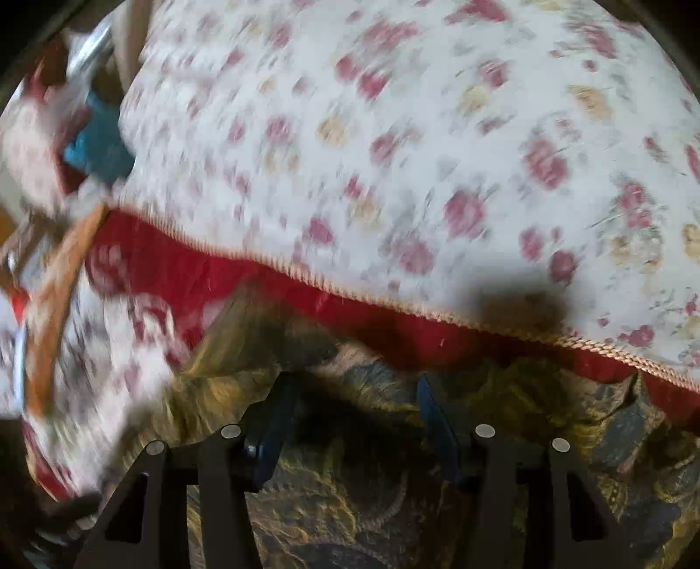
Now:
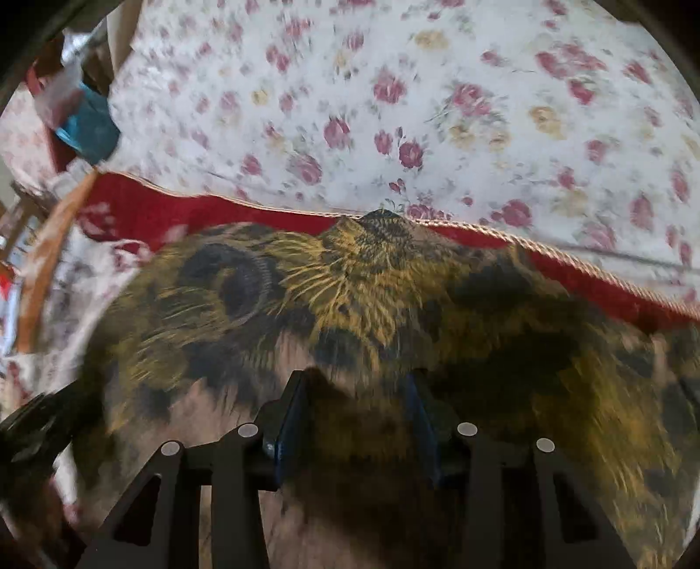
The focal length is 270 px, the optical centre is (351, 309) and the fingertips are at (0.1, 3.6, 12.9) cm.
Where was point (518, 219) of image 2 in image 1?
[642, 341]
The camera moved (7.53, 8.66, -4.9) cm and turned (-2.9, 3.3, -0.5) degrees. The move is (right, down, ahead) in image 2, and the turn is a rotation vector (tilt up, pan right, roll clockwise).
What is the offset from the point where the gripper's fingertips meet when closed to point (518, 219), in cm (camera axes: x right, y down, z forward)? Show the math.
Same point in image 1: (642, 341)
Lens distortion: too large to triangulate
Depth ≈ 16.6 cm
Right of the camera ≈ 12.5 cm
Down from the camera ≈ -6.7 cm
From the fingertips = (right, down, depth) - fingertips = (12.5, -6.7, 16.6) - (0.1, 3.6, 12.9) = (12.4, -10.3, 3.7) cm
Would closing now pinch that exact spot? no
